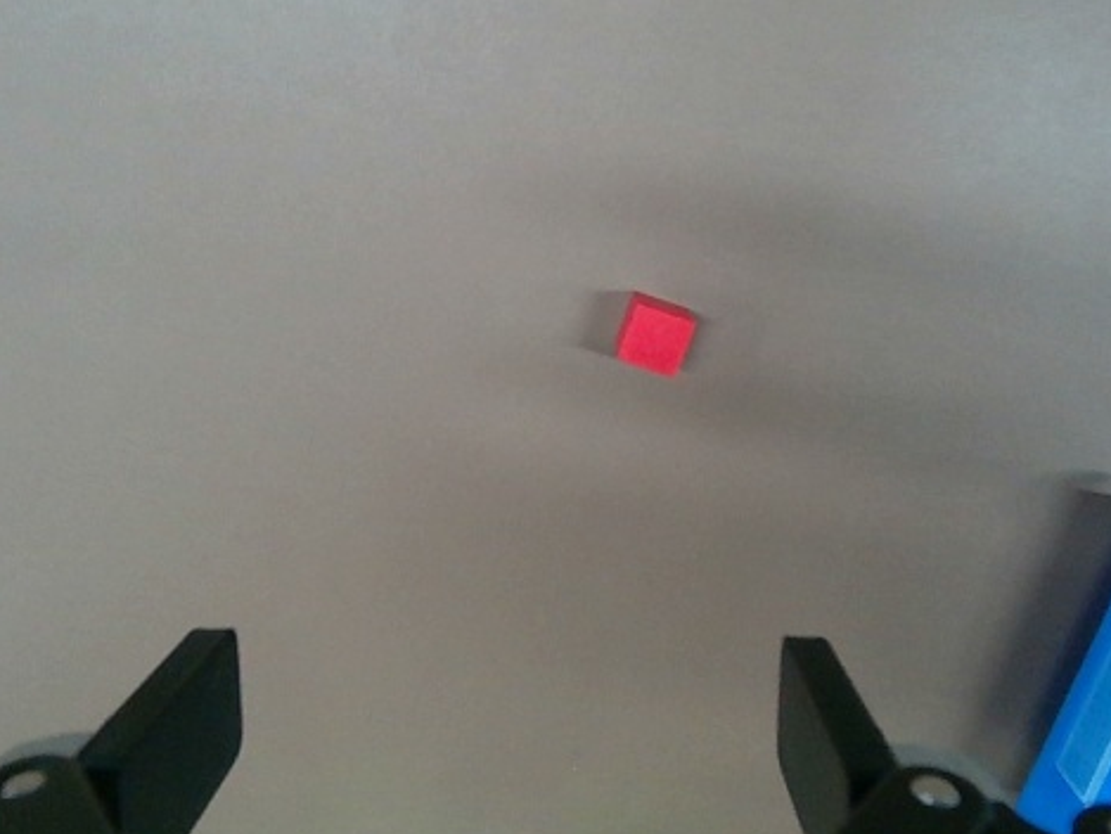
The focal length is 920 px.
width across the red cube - 4 cm
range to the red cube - 52 cm
